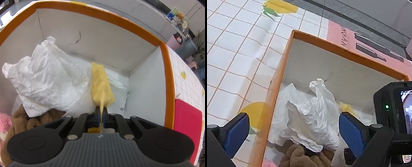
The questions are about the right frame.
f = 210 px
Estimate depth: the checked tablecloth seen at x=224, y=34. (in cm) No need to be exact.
38 cm
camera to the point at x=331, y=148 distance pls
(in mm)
278 mm
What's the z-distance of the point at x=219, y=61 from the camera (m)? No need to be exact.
0.34 m
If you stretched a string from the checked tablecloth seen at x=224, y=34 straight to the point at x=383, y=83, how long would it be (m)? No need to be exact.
0.30 m
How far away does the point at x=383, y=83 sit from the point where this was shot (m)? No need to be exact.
0.35 m
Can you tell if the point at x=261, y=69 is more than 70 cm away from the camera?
no
